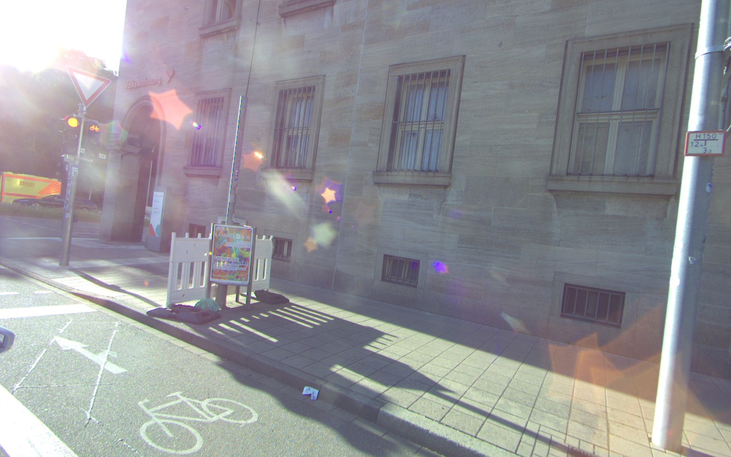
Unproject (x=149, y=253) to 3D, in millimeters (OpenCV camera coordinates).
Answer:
(-6549, 423, 11327)

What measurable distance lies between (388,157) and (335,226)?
191 centimetres

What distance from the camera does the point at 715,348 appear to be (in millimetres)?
5040

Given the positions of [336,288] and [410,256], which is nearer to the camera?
[410,256]

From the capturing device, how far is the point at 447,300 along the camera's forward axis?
701 cm

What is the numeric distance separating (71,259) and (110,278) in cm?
237

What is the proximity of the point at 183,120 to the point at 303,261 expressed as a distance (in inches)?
254

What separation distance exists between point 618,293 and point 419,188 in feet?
12.2

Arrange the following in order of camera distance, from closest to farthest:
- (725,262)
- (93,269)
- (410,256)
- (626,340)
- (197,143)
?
(725,262)
(626,340)
(410,256)
(93,269)
(197,143)

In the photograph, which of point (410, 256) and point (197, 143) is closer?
point (410, 256)

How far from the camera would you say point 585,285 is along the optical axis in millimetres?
5899

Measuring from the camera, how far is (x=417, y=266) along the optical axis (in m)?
7.61

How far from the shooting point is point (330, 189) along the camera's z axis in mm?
8592

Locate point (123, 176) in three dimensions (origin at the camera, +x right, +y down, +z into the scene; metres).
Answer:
(-8.90, -2.18, 13.71)

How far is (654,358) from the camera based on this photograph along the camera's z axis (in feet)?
17.7

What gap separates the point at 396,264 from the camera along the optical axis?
7913 mm

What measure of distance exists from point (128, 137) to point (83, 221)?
11.6 metres

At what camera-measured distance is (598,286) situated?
19.1ft

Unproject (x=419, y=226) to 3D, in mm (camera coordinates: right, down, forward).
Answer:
(1027, -224, 7393)

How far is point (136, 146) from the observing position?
1399 cm

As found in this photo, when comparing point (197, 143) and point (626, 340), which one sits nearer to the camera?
point (626, 340)

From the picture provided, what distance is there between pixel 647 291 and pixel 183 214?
1144 centimetres

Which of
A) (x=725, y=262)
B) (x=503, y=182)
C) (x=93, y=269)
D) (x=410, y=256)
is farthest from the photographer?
(x=93, y=269)
